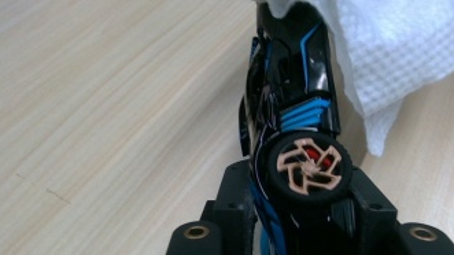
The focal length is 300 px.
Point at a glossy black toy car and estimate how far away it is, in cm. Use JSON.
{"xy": [302, 169], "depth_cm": 8.2}
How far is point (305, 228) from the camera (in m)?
0.079
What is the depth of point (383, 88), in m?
0.128
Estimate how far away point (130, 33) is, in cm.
23.9
